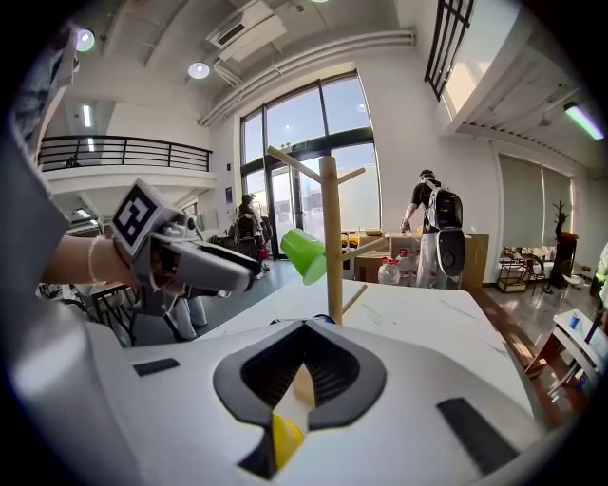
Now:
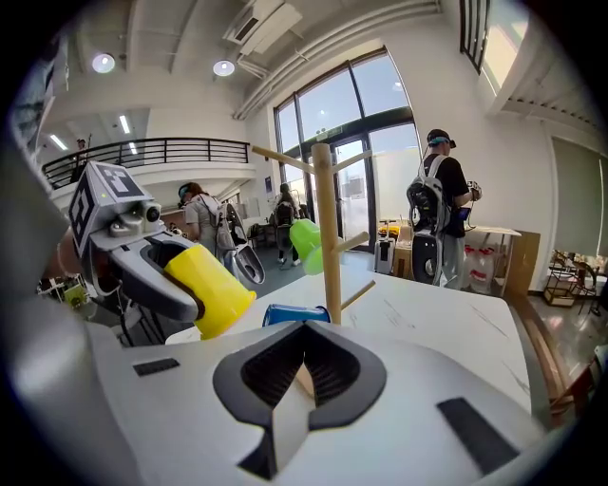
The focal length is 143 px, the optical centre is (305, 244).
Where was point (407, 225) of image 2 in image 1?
[365, 235]
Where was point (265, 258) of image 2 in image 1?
hidden
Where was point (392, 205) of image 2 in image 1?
[352, 217]
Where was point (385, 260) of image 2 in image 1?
[347, 269]
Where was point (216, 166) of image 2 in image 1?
[176, 173]
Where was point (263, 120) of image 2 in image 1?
[229, 128]
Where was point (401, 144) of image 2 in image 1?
[360, 162]
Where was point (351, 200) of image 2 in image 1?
[311, 213]
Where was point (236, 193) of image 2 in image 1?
[193, 202]
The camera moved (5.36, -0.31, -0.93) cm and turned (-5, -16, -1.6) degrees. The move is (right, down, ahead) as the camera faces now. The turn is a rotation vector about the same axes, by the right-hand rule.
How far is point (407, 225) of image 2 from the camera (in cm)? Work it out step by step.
Match in image 1: (365, 235)
Lens distortion: too large to triangulate
Estimated depth ≈ 183.9 cm
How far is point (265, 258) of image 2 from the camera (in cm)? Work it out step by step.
Match in image 1: hidden, so can't triangulate
Estimated depth ≈ 341.4 cm
